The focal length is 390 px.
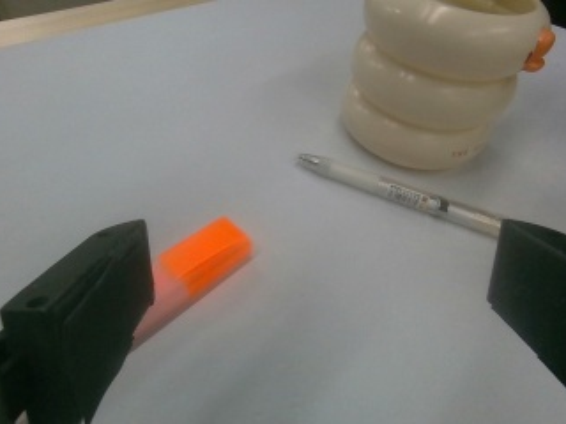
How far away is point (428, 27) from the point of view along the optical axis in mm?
191

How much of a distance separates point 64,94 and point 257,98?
0.451 feet

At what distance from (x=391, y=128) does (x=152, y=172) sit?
0.483 ft

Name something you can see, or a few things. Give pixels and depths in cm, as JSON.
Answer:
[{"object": "pen", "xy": [400, 189], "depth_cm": 22.8}, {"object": "cup", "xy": [437, 80], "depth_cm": 20.8}]

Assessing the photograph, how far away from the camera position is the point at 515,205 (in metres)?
0.244

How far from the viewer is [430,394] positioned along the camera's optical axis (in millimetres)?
160

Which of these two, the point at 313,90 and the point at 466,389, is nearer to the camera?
the point at 466,389

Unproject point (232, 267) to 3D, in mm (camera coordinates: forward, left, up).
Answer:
(188, 25, -27)

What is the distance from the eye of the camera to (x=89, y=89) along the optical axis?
27.8 centimetres

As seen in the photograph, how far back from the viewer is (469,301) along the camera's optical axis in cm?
19.2

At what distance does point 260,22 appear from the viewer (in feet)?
1.268

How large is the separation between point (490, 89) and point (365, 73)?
0.070 meters

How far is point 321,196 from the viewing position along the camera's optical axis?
9.07 inches

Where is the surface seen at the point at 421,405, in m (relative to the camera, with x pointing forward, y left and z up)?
(0.156, -0.057, -0.079)

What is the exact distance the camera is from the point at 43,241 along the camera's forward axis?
7.45 inches

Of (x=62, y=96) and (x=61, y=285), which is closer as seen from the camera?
(x=61, y=285)

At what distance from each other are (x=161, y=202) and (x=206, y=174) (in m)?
0.033

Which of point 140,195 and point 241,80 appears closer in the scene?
point 140,195
